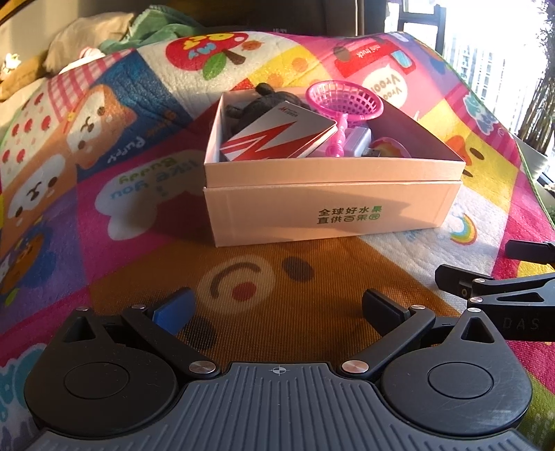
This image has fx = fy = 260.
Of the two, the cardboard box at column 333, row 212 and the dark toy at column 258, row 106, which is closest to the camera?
The cardboard box

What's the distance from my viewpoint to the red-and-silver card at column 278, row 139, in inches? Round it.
~8 inches

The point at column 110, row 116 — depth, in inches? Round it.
~13 inches

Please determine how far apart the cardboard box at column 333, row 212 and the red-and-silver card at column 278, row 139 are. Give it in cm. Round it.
~8 centimetres

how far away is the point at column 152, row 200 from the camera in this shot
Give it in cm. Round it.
~24 centimetres

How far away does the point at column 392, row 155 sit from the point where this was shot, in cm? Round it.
~20 centimetres

